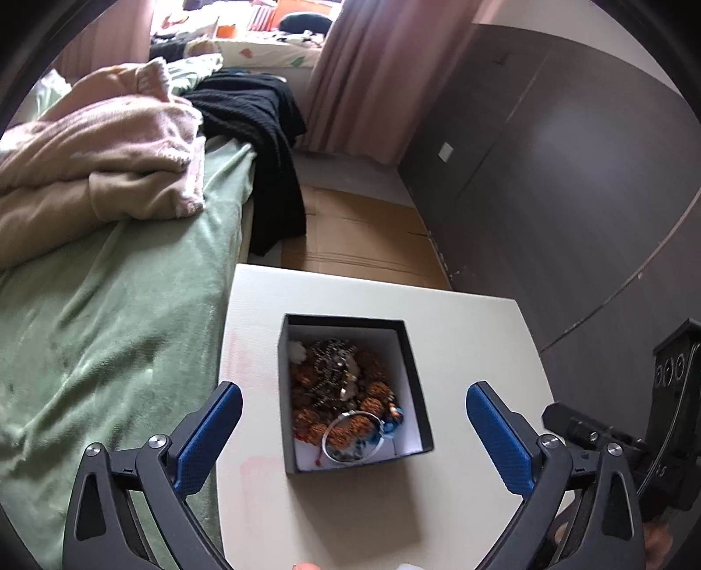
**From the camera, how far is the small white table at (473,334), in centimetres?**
Approximately 33.3 centimetres

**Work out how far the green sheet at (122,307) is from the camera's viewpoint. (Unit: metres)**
Approximately 0.196 metres

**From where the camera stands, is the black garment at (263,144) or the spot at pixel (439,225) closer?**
The black garment at (263,144)

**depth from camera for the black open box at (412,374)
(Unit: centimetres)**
Approximately 20.8 centimetres

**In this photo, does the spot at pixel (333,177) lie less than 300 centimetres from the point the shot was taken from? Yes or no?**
Yes

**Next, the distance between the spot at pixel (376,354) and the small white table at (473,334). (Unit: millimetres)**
Approximately 172 millimetres

